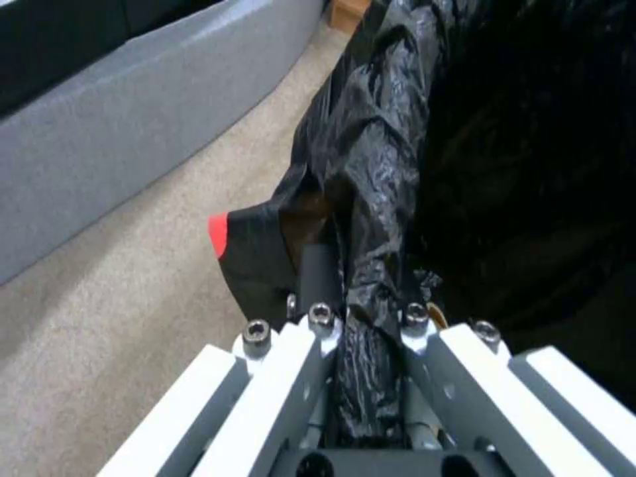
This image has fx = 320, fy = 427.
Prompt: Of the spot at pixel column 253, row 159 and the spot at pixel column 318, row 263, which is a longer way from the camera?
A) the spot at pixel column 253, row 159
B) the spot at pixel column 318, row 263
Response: A

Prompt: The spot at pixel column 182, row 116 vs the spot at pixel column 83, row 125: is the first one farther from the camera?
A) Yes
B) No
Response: A

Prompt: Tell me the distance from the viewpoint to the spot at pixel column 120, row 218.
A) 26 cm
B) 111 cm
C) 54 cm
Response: C

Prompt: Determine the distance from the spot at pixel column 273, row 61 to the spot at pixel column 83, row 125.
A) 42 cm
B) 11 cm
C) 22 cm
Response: A

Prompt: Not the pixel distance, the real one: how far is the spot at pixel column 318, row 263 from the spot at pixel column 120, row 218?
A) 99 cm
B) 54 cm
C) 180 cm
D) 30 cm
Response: B

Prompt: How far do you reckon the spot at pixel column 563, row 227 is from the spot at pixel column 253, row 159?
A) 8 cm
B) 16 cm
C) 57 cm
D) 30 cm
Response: C

